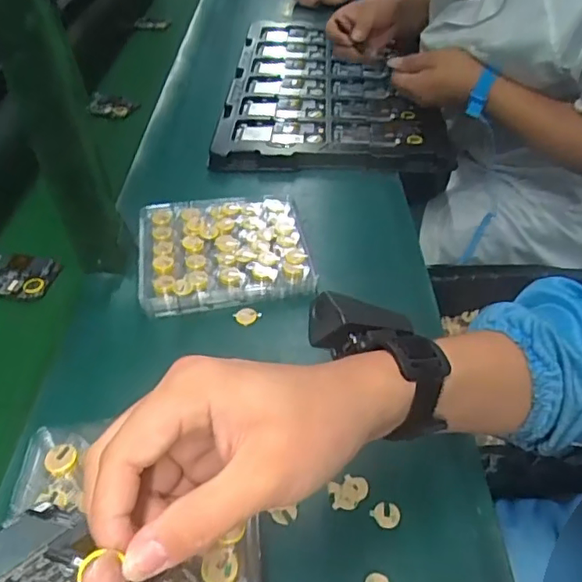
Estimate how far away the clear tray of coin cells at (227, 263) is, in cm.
57.9
